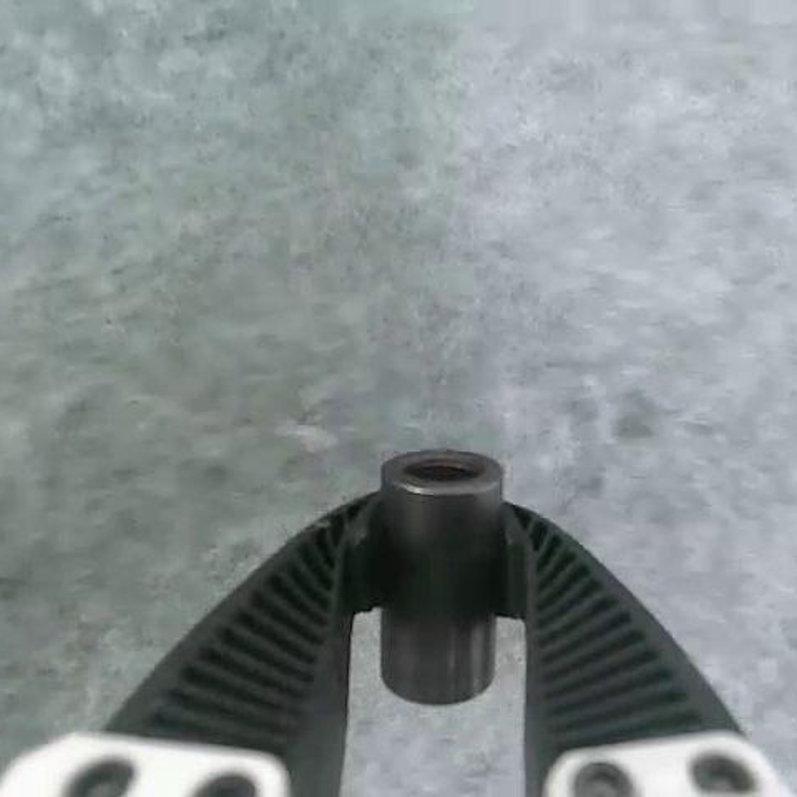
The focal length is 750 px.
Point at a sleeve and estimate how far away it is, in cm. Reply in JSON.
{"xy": [437, 563], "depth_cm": 11.4}
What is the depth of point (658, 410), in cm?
18.7
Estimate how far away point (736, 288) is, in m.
0.200
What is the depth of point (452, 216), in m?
0.175
